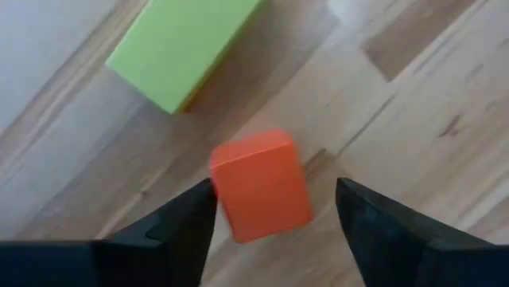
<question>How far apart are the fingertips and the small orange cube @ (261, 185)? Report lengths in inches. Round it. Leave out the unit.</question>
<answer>1</answer>
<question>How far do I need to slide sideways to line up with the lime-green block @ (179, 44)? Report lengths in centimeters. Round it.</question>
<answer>left 4</answer>
